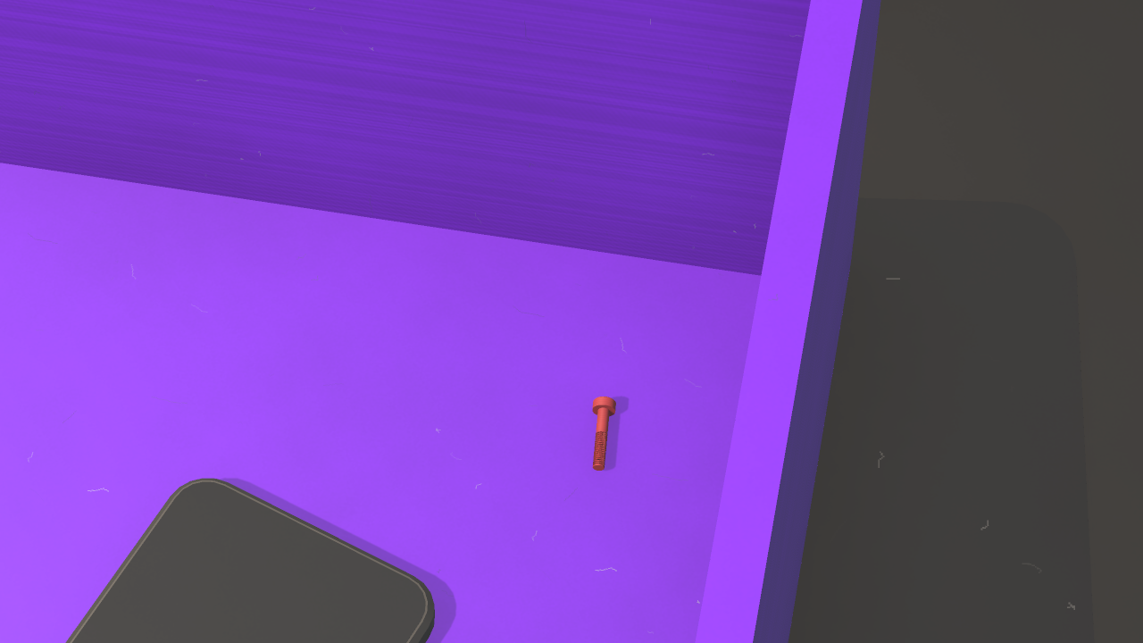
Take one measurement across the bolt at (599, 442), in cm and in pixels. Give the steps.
True size ≈ 1.9 cm
Edge pixels: (596, 470), (605, 396)
Apparent size = sqrt((605 - 596)^2 + (470 - 396)^2) = 75 px
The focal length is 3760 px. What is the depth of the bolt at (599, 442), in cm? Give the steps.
Distance = focal length * true size / apparent size = 3760 * 1.9 / 75 = 95.3 cm
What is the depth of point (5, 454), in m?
0.921
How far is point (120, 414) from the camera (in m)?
0.927
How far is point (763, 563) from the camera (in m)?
0.658
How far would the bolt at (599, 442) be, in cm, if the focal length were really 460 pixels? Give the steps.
Distance = focal length * true size / apparent size = 460 * 1.9 / 75 = 11.7 cm
